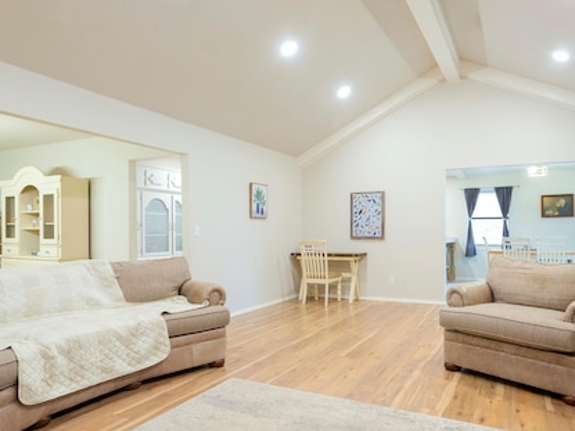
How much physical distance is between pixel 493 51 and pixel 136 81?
13.5 ft

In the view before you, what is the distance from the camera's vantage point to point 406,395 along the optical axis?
8.02 feet

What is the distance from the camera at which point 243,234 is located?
18.0 feet

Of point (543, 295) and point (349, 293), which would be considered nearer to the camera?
point (543, 295)

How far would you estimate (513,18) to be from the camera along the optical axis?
11.9ft

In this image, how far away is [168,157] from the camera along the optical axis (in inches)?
199

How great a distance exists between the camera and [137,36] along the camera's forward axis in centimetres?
332

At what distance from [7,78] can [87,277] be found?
5.24ft

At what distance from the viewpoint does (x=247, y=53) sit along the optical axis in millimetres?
3962

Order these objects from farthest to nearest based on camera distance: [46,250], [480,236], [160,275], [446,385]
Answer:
[480,236], [46,250], [160,275], [446,385]

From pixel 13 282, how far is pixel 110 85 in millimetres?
1857

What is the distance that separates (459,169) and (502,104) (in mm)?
1043

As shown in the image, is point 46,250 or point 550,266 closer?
point 550,266

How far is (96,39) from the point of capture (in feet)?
10.5

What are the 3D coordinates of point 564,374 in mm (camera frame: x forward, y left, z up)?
(2210, -1759, -1009)

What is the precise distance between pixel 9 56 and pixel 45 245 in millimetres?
3502

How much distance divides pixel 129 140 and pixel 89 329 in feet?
6.99

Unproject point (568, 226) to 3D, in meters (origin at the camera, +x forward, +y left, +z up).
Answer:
(7.22, -5.69, -0.22)

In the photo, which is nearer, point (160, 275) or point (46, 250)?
point (160, 275)

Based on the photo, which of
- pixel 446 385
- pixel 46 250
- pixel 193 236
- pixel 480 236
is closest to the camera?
pixel 446 385

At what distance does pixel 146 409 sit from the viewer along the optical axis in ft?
8.02

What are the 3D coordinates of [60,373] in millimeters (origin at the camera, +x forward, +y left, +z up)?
(2304, 1292, -916)

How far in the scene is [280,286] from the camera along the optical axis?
6.24 metres
